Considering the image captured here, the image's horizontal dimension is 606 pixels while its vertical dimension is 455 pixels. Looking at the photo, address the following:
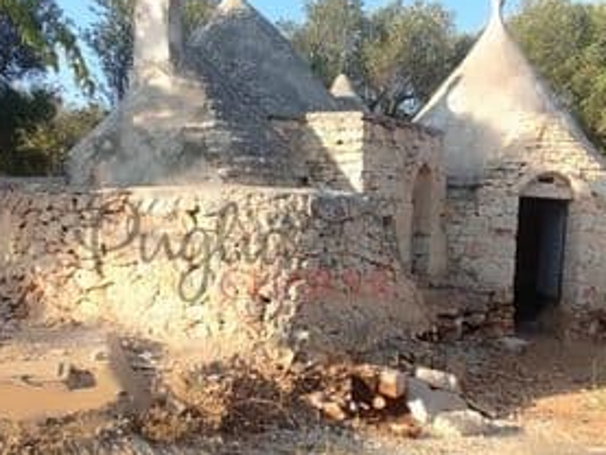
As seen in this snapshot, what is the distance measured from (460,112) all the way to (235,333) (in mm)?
7447

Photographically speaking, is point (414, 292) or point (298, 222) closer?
point (298, 222)

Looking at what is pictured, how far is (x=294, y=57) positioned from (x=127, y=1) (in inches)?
390

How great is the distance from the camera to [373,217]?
35.0 ft

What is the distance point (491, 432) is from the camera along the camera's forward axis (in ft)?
29.0

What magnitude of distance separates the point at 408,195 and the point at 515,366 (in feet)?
8.96

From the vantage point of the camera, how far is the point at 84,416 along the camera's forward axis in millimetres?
6654

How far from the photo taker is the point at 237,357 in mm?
8918

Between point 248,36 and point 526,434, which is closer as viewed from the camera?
point 526,434

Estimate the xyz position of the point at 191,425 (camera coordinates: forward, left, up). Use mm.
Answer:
(7453, 922, -1630)

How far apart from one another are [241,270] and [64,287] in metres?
2.33

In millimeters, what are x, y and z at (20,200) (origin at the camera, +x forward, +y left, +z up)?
(11078, 3477, 338)

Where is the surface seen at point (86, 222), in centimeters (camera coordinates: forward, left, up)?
(1033, 248, 6)

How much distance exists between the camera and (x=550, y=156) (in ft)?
46.2

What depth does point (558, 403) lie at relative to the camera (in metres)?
10.6

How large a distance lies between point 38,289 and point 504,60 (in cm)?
887

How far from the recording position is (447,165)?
1472 centimetres

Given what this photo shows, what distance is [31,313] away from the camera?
1060 centimetres

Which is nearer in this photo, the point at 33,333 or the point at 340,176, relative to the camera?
the point at 33,333

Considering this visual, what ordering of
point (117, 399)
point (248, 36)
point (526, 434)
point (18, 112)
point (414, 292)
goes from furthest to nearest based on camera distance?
point (18, 112)
point (248, 36)
point (414, 292)
point (526, 434)
point (117, 399)

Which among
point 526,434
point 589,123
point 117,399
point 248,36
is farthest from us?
point 589,123

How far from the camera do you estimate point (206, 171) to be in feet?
36.8

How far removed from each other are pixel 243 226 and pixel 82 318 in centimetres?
220
